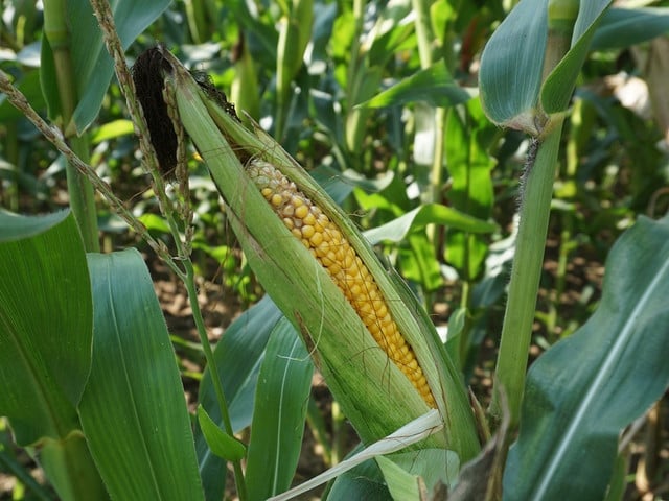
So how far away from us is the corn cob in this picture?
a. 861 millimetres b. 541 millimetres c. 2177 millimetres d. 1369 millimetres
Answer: b
